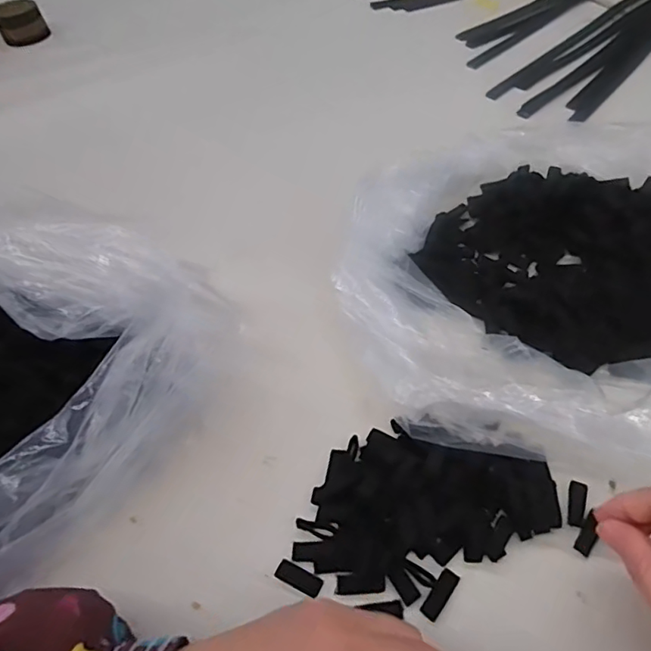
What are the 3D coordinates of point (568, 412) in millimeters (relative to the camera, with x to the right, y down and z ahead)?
(136, 48, 284)

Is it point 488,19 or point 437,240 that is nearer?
point 437,240

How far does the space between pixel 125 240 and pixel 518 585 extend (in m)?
0.320

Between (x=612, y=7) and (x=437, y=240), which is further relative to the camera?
(x=612, y=7)

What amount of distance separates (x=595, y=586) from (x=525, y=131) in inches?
13.89

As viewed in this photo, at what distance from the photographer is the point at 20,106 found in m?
0.714

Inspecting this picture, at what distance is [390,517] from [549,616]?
0.315ft

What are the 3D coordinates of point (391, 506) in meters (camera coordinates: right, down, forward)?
(0.040, 0.101, 0.302)

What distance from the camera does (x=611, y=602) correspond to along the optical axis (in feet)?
0.884

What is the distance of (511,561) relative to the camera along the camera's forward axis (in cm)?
29.0

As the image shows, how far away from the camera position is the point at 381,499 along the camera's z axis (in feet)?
0.998

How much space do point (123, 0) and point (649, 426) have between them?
2.602ft

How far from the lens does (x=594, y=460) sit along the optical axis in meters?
0.291

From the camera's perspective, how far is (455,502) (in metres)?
0.304

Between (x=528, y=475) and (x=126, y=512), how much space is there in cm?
23.6

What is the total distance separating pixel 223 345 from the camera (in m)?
0.361

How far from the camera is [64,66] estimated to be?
725 millimetres

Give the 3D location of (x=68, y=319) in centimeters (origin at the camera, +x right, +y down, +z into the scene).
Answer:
(-14.9, -0.4, 35.0)

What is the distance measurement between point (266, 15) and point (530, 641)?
0.733 m

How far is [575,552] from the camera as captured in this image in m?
0.288
